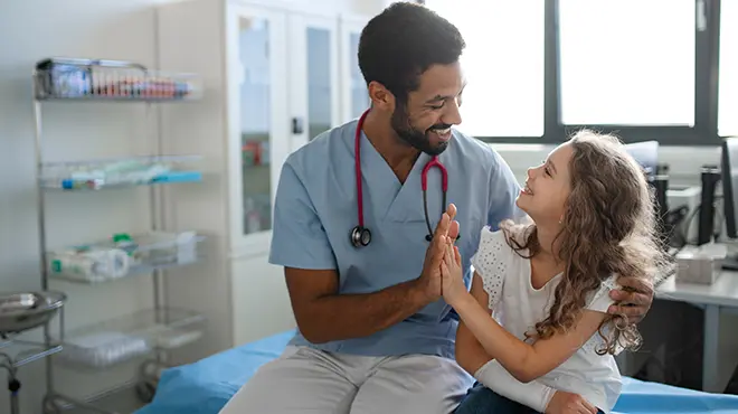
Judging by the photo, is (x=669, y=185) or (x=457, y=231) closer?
(x=457, y=231)

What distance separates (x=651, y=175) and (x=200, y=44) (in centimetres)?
182

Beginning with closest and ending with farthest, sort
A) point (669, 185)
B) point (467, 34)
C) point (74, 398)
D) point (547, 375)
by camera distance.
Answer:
1. point (547, 375)
2. point (74, 398)
3. point (669, 185)
4. point (467, 34)

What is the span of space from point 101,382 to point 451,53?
2.20m

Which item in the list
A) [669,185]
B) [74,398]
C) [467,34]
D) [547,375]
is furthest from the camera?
[467,34]

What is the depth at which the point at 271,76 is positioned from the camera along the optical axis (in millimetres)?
3230

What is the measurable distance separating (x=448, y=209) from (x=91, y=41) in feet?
6.58

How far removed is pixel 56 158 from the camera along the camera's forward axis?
2.80 meters

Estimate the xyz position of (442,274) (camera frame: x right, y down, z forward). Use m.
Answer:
(0.13, 0.12, 1.38)

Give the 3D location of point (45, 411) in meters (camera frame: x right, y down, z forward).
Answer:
(-1.20, 0.76, 2.79)

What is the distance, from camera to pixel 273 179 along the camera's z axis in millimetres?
3316

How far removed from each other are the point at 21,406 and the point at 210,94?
1385 mm

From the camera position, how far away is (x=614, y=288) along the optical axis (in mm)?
1366

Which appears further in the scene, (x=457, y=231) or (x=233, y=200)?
(x=233, y=200)

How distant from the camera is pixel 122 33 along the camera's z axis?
3006mm

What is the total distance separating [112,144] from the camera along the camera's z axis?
301 cm

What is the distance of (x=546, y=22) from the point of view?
12.9ft

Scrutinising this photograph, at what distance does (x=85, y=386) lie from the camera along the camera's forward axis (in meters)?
2.98

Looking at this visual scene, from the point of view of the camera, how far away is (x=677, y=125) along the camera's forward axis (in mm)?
3582

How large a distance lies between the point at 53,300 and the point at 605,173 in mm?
1870

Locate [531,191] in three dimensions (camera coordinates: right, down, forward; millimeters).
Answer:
(309, -29, 1429)

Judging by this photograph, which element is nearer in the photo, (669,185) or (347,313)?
(347,313)

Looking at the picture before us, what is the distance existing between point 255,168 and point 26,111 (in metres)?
0.94
